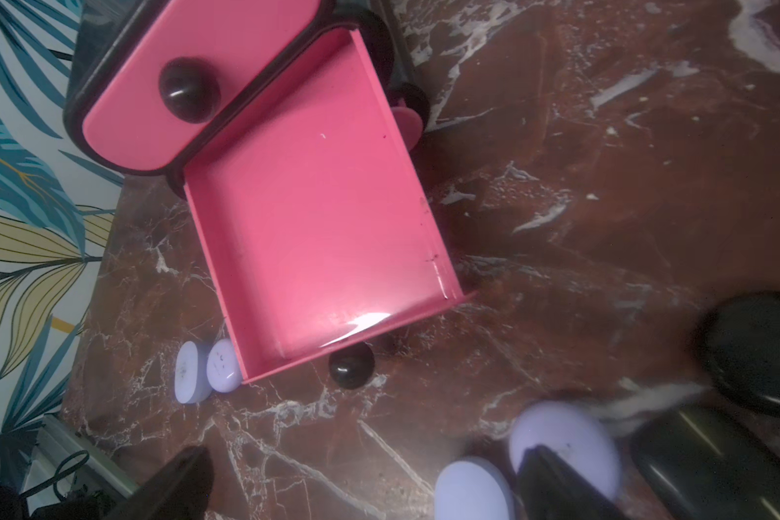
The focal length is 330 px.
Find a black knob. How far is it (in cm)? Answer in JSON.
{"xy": [189, 88], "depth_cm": 17.4}
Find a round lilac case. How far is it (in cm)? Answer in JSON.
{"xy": [553, 423], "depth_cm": 17.1}
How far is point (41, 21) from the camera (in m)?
0.581
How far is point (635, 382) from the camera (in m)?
0.173
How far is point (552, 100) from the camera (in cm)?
22.6
